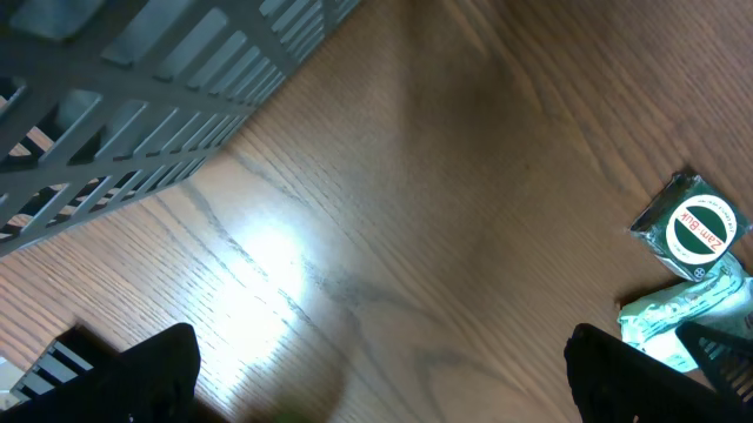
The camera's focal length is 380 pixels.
### Operator question: is the green packet @ x=688, y=225 to the gripper's left in this view? (yes/no)
No.

### what depth is the green packet @ x=688, y=225 at
In millimetres, please.
297 millimeters.

